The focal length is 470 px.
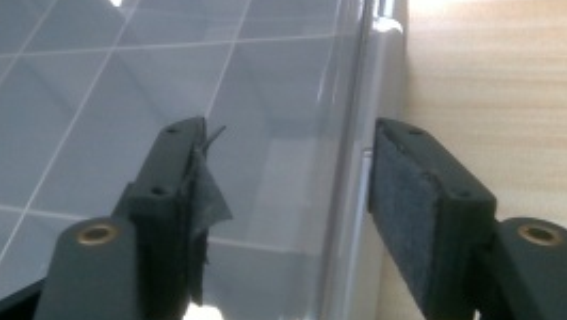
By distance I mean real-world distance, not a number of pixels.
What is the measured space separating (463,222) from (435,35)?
0.590 ft

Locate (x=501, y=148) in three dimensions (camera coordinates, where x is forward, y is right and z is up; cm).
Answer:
(19.6, 8.9, 0.5)

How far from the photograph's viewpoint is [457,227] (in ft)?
0.251

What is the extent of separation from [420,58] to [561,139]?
7.0 cm

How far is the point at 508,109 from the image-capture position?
0.670 ft

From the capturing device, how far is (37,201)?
18.0cm

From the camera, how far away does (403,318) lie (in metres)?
0.174

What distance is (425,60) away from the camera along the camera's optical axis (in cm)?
22.8

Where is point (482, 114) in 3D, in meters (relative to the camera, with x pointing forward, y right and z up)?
(0.206, 0.086, 0.020)

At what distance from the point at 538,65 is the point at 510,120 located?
32 mm

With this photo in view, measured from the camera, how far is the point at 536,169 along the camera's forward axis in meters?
0.189

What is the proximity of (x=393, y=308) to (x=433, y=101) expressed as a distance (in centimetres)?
9.4

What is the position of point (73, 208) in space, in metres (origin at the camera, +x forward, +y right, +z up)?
(0.174, -0.081, -0.018)

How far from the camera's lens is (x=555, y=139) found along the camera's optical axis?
0.632 feet

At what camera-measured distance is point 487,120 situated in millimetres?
204

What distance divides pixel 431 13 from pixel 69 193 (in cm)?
19.5

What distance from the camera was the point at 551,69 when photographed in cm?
20.8
